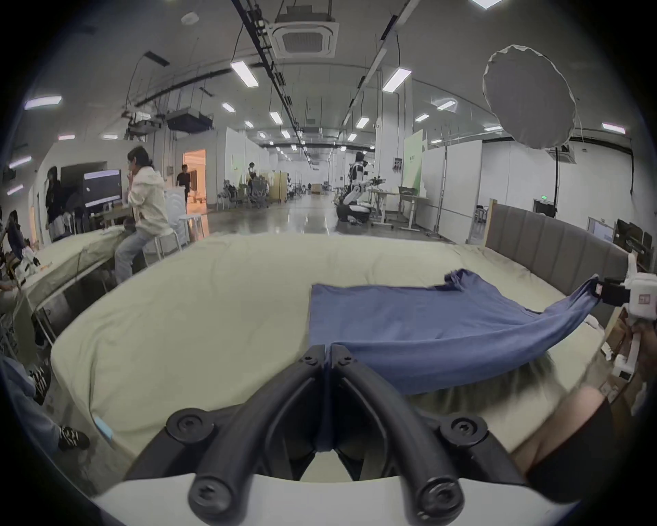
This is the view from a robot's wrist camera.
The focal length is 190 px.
- what depth is the surface at 206,265 at
Report lengths in feet. Digits only.
= 2.1
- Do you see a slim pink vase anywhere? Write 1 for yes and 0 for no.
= 0
- The surface at 429,250 vs the surface at 275,177, which is nearer the lens?
= surface at 429,250
- At which pixel can you see the blue shirt, and how far away, in feet? Not visible? Then just say "absent".
= 425,327, 1.3 ft
